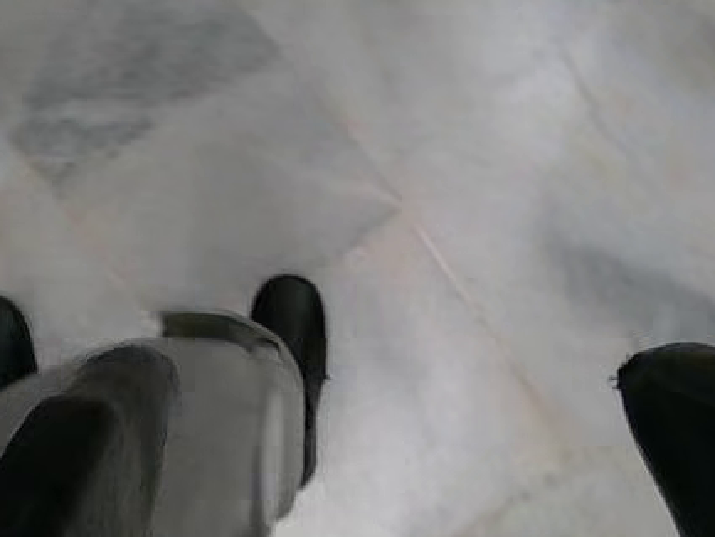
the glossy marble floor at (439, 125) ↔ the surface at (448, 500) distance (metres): 0.335
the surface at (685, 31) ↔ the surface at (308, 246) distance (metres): 0.369
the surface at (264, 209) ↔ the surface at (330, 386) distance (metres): 0.170
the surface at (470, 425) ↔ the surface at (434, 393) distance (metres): 0.043
